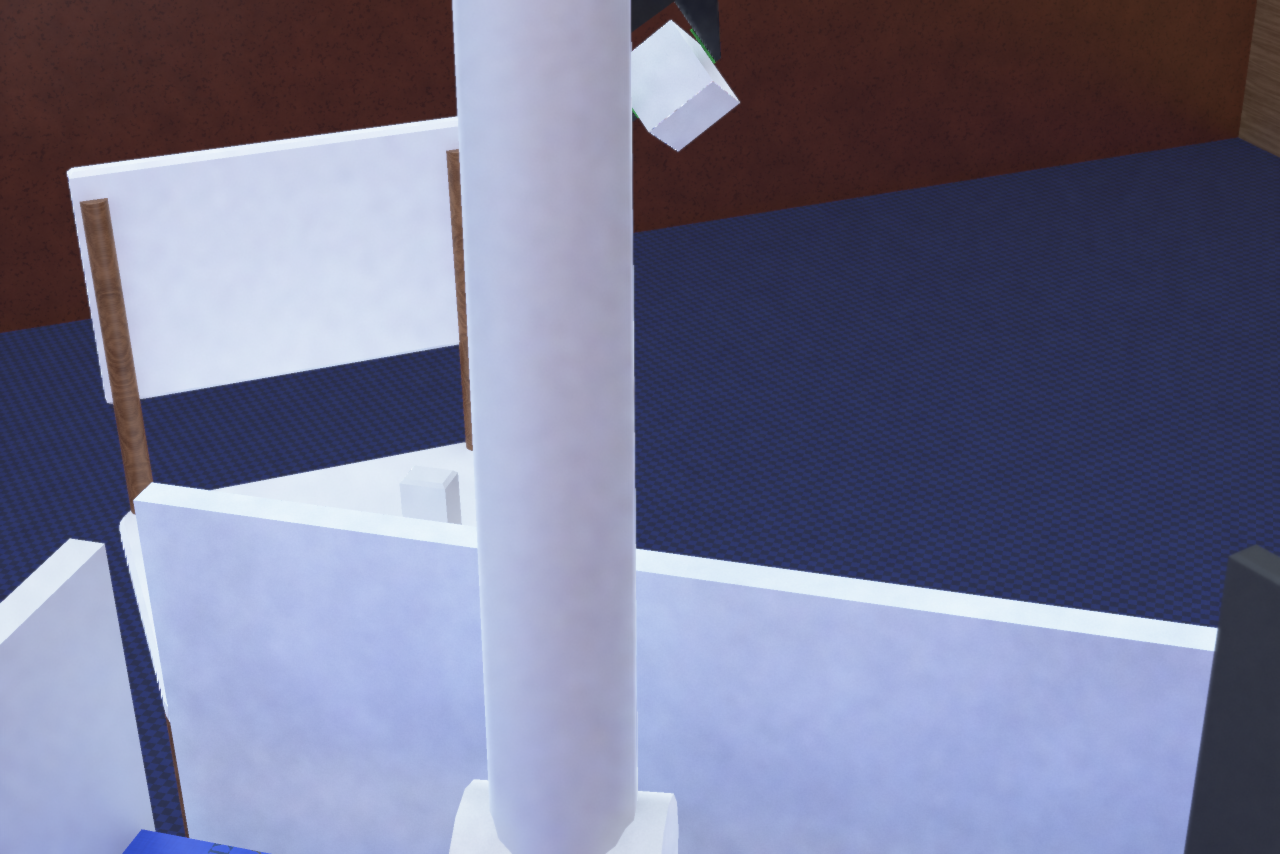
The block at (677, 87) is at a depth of 105.9cm.
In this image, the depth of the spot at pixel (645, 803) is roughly 80.0cm.
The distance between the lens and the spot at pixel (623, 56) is 66.2cm.
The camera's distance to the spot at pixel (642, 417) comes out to 321.5cm.
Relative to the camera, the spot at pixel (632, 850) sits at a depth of 78.0cm.
